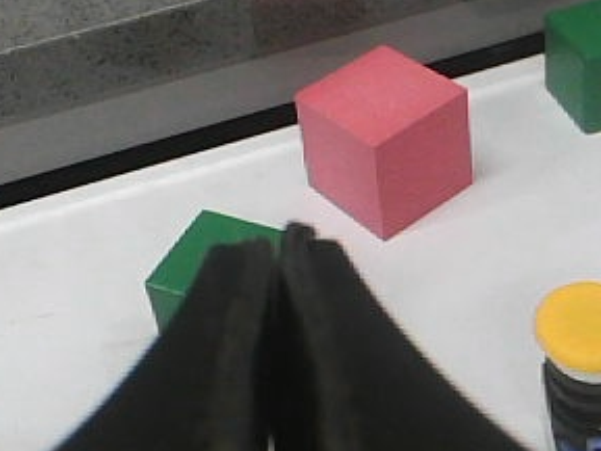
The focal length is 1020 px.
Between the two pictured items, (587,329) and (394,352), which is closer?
(394,352)

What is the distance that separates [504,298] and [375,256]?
0.064 metres

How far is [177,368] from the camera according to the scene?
91mm

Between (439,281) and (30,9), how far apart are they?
251 millimetres

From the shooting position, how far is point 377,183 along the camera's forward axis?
18.75 inches

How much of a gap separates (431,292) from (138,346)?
0.135m

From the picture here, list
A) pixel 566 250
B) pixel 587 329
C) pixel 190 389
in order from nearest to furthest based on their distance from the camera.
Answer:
pixel 190 389 → pixel 587 329 → pixel 566 250

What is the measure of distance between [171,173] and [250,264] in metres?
0.450

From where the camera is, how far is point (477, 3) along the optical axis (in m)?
0.554

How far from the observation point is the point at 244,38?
1.735 feet

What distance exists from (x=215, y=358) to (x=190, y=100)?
475mm

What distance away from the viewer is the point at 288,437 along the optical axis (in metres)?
0.106

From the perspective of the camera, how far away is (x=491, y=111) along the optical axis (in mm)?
562

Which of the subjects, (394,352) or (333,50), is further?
(333,50)

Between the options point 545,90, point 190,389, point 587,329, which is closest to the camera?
point 190,389

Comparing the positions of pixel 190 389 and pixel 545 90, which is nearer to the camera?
pixel 190 389

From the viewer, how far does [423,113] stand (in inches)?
18.61

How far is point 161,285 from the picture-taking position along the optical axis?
1.413 feet

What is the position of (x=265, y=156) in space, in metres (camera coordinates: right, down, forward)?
(-0.019, -0.037, 0.561)

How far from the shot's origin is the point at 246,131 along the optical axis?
0.584 m

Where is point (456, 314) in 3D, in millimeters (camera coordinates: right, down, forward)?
(68, 38, 463)

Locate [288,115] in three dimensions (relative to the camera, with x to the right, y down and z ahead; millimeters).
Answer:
(-7, -63, 585)

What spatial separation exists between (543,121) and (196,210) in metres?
0.192
